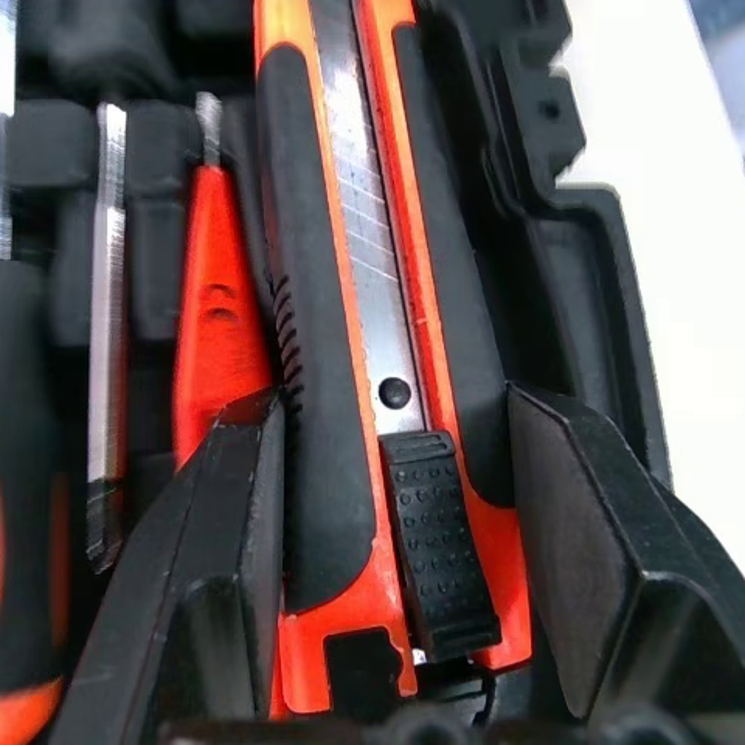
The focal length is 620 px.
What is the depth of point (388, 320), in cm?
11.3
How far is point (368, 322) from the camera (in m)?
0.112
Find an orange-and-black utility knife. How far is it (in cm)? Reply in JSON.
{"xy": [405, 565], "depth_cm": 9.2}
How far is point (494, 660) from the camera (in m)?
0.089
